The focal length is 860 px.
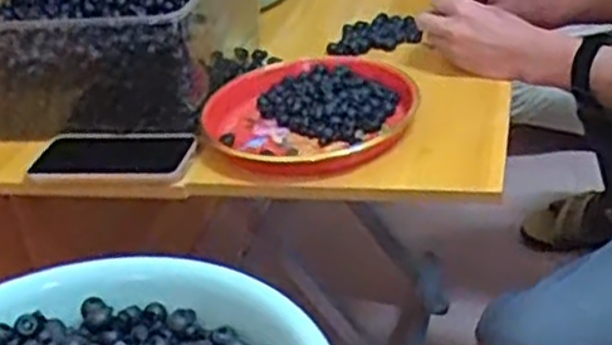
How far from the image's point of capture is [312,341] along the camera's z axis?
48.5 cm

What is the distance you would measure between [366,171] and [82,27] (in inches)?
12.18

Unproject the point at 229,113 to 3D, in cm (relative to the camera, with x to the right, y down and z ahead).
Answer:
(-8.1, -6.2, 90.8)

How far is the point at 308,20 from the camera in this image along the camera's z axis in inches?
44.17

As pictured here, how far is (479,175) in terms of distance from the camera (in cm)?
79.3

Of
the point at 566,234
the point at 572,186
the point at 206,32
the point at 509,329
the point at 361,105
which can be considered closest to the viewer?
the point at 509,329

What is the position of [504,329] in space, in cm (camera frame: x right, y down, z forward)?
(17.7, 13.9, 76.5)

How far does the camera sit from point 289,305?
51.3 centimetres

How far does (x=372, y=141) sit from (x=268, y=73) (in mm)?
189

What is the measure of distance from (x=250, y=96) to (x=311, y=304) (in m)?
0.339

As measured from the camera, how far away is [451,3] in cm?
91.7

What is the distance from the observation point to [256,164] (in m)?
0.820

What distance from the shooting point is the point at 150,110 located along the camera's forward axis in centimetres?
91.2

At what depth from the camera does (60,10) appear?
3.310ft

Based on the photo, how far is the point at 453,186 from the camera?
2.551ft

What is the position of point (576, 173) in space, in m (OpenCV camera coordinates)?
(0.552, 0.001, 1.745)

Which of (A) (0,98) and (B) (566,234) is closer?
(A) (0,98)

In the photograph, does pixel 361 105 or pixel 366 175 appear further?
pixel 361 105

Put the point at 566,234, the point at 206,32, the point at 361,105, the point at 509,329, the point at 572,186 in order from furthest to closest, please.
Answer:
1. the point at 572,186
2. the point at 566,234
3. the point at 206,32
4. the point at 361,105
5. the point at 509,329

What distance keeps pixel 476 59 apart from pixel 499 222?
65.0cm

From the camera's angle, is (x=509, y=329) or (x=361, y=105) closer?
(x=509, y=329)

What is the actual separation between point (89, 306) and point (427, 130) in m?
0.395

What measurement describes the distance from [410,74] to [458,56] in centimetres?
5.7
